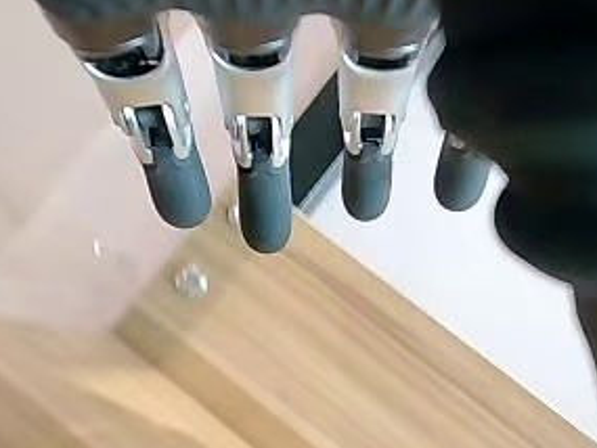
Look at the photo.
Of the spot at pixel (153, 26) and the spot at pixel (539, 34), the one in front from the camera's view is the spot at pixel (539, 34).
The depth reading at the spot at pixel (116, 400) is 135 millimeters.
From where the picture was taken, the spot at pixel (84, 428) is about 112 millimeters away.
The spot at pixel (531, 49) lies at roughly 49 millimeters from the camera.
